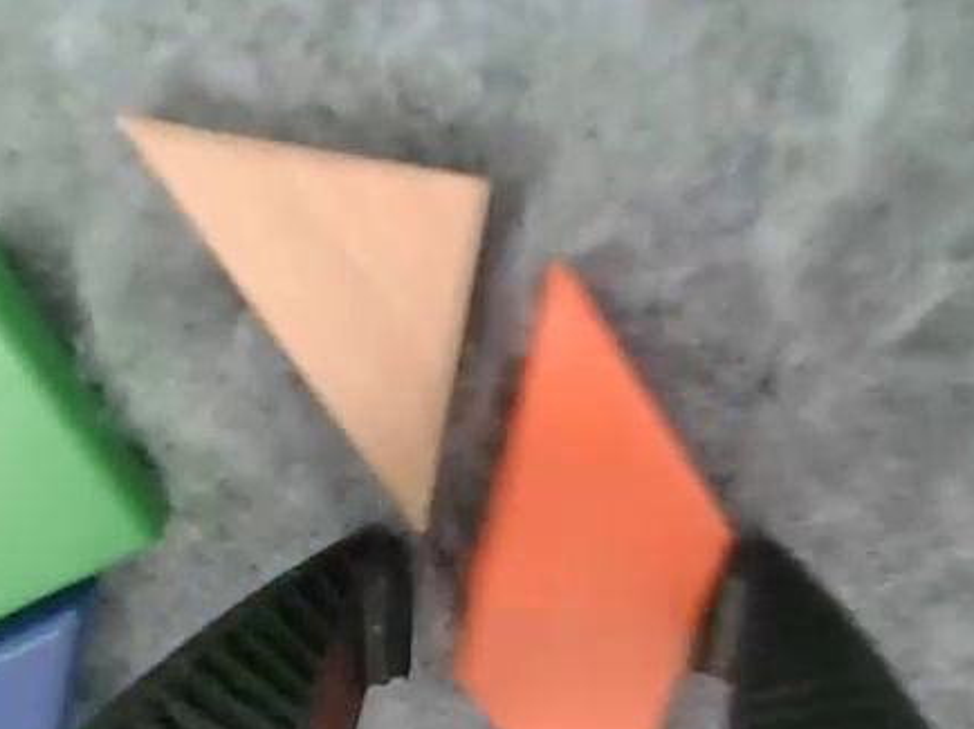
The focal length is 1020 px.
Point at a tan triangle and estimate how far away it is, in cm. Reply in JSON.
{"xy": [344, 259], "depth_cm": 9.3}
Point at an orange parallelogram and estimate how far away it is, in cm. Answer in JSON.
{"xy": [591, 530], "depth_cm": 10.7}
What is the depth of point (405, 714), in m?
0.124
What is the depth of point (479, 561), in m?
0.110
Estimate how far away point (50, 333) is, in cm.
10.4
